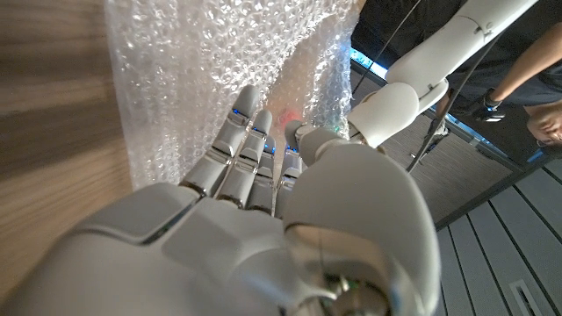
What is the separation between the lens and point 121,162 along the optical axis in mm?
207

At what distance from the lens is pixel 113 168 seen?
0.202 meters

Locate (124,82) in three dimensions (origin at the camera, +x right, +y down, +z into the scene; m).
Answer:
(-0.135, -0.065, 0.165)

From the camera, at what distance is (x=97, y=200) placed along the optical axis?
202 millimetres

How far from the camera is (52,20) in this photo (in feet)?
0.379

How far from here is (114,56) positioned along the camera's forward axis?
15.2 centimetres

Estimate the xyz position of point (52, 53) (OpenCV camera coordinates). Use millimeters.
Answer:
(-145, -65, 122)

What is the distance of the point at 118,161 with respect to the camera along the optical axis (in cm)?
20.3

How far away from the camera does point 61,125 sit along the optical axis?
145 millimetres

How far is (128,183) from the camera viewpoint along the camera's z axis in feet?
0.754

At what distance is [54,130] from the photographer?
142 mm

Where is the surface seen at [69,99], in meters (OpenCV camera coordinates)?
(-0.156, -0.044, 0.141)
